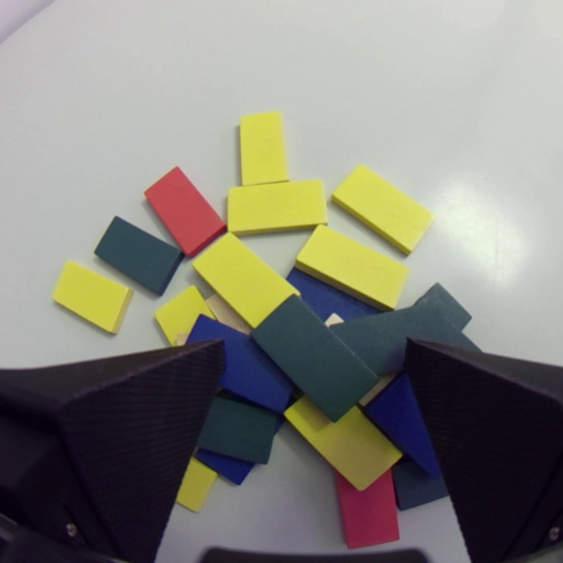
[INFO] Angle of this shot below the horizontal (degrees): 75 degrees
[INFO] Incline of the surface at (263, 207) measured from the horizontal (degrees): 0 degrees
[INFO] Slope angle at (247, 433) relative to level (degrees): 2 degrees
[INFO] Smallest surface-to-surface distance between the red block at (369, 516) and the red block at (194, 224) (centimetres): 10.3 centimetres
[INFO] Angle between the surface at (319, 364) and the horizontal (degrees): 1 degree
